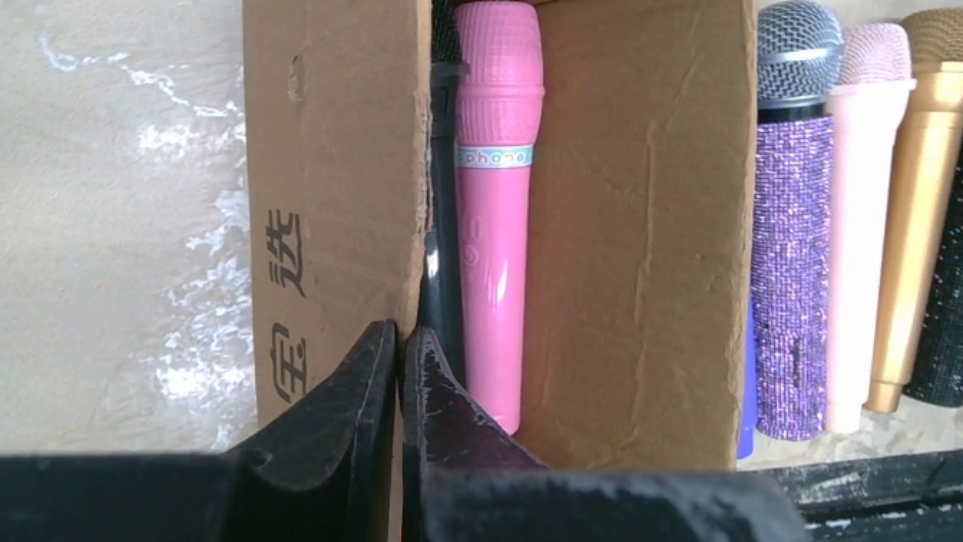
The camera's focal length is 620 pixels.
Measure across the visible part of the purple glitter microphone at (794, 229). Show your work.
True size: about 23.5 cm
Opposite edges: (787, 439), (802, 2)
Apparent size = sqrt((802 - 787)^2 + (439 - 2)^2) = 437 px
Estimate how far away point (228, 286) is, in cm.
29.7
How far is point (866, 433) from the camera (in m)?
0.405
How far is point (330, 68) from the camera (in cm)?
18.0
